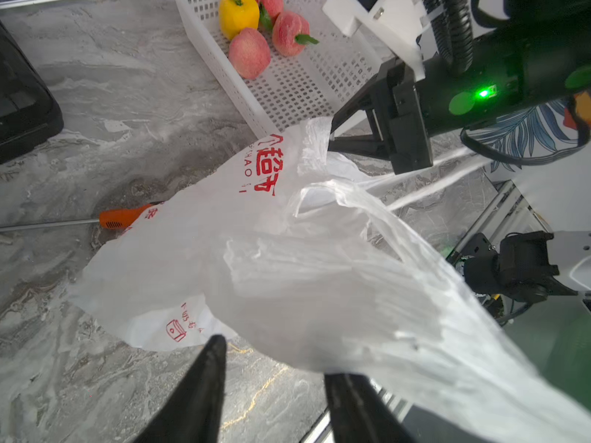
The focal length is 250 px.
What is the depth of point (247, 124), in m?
0.431
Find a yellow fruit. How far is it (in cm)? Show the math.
Pixel: (235, 14)
Opposite edges: (219, 20), (258, 20)
Apparent size = 258 - 219 = 39 px
True size: about 6.7 cm
Depth = focal length * true size / apparent size = 250 * 6.7 / 39 = 42.9 cm
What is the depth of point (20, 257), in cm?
29.2
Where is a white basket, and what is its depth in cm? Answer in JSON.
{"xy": [304, 86], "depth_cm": 50.1}
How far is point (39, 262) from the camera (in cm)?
29.6
